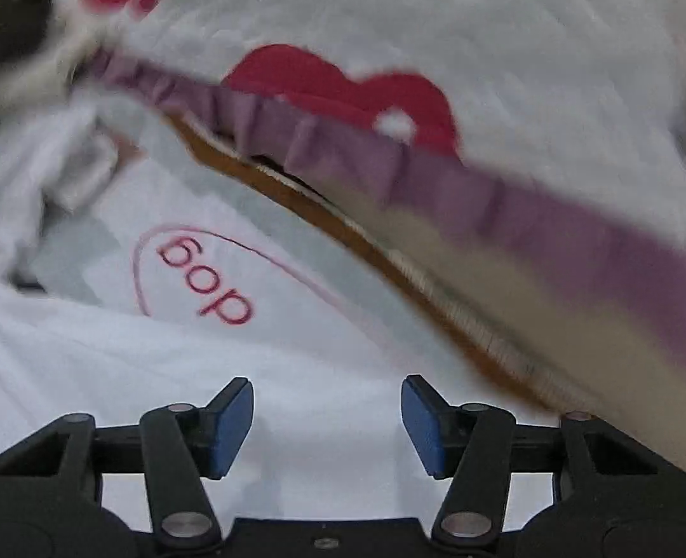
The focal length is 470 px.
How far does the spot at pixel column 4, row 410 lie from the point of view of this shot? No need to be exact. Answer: 19 cm
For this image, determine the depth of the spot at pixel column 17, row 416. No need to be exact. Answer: 19 cm
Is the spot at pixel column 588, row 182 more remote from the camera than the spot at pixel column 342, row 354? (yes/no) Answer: No
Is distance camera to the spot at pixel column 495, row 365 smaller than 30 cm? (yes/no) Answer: Yes
